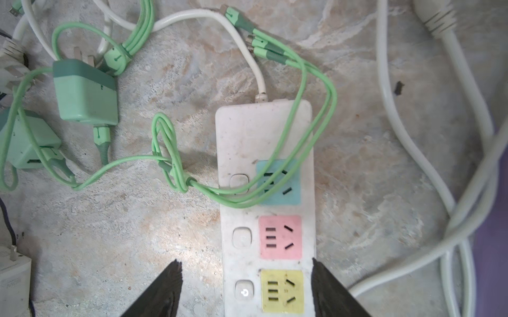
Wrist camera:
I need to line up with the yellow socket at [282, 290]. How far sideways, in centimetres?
Right by 3.3 cm
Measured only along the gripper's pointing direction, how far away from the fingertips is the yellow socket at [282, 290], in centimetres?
2.9 cm
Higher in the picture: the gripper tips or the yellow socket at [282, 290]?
The gripper tips
